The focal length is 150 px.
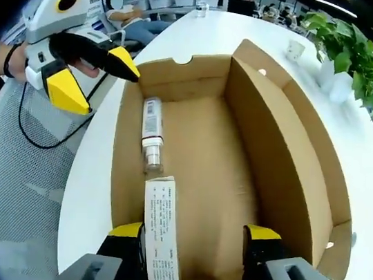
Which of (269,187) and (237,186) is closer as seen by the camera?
(269,187)

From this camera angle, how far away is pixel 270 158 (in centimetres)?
13.9

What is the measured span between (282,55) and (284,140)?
52.6cm

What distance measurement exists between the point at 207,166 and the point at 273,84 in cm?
21.6

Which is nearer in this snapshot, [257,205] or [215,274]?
[215,274]

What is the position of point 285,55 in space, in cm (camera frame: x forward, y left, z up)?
(41.3, -38.5, 35.5)

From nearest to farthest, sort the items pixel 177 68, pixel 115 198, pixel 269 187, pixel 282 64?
1. pixel 115 198
2. pixel 269 187
3. pixel 177 68
4. pixel 282 64

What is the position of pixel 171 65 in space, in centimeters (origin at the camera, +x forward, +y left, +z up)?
(19.8, 2.3, 11.1)

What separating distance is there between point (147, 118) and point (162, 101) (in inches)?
2.51

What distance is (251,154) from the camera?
0.181 m

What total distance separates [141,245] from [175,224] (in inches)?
1.34

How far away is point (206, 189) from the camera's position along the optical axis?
0.582ft

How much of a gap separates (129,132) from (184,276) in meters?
0.188

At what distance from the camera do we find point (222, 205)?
16.6 cm

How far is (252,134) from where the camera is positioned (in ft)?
0.578

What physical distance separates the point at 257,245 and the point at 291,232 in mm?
76

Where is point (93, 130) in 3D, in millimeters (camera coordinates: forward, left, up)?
(243, 181, 24)

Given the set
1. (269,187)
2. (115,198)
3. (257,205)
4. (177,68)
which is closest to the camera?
(115,198)

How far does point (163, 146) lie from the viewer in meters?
0.212

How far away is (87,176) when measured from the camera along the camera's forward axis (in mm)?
196

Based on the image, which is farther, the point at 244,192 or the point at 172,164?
the point at 172,164

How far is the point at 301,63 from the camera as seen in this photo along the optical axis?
398mm

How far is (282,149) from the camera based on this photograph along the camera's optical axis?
0.119m
